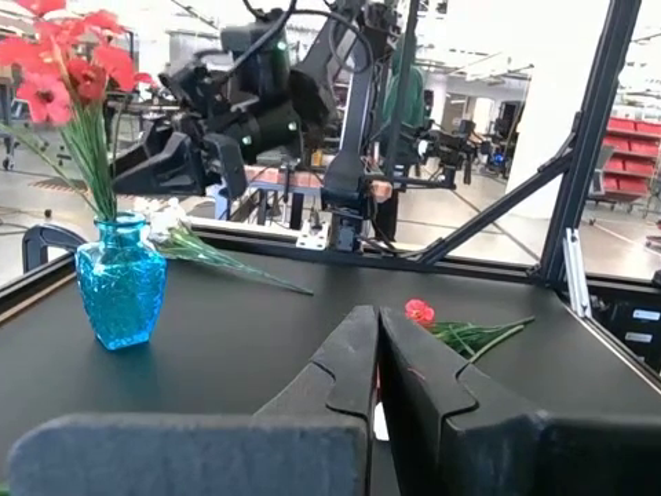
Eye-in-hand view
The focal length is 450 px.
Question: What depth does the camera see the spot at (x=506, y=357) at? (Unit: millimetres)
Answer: 513

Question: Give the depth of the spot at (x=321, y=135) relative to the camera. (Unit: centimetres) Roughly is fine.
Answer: 54

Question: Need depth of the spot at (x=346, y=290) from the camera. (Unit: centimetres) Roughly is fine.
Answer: 66

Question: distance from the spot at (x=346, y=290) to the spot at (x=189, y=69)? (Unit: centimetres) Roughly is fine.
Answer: 37

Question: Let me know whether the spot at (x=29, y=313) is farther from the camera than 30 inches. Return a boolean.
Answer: False

